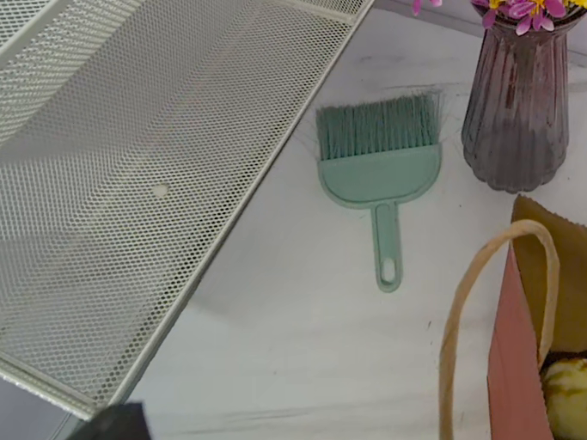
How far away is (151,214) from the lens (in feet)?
1.516

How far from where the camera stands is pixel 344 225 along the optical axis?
56.0 centimetres

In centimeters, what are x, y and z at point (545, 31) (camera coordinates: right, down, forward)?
(16.6, -11.8, 35.3)

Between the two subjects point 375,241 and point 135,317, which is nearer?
point 135,317

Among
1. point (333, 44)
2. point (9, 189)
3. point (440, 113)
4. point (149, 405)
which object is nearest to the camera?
point (9, 189)

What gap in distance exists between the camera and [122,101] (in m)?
0.464

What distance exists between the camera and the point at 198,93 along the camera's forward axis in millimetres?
508

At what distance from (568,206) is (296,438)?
0.294 m

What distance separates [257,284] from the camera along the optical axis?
559 mm

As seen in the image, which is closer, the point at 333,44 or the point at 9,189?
the point at 9,189

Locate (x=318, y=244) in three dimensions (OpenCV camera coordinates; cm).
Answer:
(2.6, 1.9, 55.9)

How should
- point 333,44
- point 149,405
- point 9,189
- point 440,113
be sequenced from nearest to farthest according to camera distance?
point 9,189, point 333,44, point 149,405, point 440,113

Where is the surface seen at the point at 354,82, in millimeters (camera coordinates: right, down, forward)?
(65, -142, 634)

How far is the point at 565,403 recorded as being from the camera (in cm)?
36.5

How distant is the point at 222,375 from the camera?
1.741ft

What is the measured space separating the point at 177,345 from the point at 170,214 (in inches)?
5.54

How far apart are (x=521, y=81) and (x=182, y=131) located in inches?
10.61

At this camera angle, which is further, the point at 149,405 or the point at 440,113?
the point at 440,113

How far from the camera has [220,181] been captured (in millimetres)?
457

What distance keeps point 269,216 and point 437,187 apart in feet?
0.530

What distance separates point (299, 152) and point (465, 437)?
0.978 ft

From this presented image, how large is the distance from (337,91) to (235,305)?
22.9 centimetres

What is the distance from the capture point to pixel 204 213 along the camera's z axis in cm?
44.6
